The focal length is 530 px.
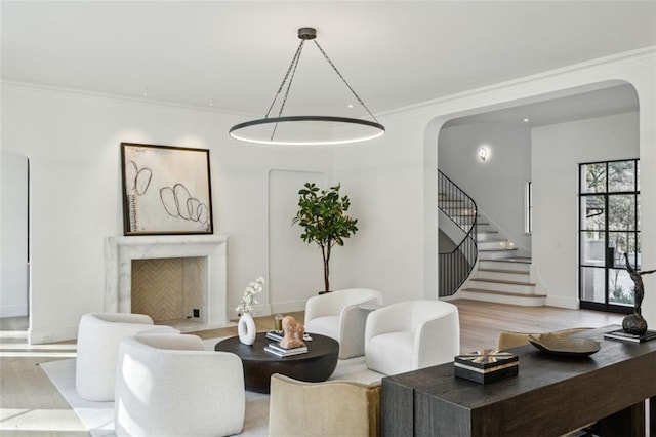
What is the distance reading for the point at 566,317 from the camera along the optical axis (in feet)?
26.2

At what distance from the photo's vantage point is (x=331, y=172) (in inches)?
353

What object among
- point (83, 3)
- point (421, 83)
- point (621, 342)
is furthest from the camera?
point (421, 83)

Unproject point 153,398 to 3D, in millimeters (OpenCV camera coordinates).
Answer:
(-1121, 1154, 3373)

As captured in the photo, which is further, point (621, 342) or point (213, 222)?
point (213, 222)

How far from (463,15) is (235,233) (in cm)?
481

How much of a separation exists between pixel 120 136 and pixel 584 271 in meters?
7.55

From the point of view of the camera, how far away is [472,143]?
12.0 metres

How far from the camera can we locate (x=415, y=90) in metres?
6.58

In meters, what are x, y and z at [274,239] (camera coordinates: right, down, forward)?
(-0.85, 0.33, 8.34)

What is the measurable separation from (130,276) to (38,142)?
1.97 m

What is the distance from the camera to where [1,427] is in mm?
3787

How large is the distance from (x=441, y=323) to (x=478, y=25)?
2564 mm

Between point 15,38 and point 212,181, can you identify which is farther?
point 212,181

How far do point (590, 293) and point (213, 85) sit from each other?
22.5 ft

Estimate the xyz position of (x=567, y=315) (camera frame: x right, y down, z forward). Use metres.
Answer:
(3.73, 1.51, 8.19)

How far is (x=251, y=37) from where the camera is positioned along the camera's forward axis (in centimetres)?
459

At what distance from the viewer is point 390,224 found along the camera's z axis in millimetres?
7934

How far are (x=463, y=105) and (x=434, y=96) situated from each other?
0.41m

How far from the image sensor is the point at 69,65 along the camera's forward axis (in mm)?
5445

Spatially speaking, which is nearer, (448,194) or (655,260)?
(655,260)

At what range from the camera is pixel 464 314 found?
827 centimetres

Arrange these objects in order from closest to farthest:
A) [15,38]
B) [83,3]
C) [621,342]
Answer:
[621,342], [83,3], [15,38]
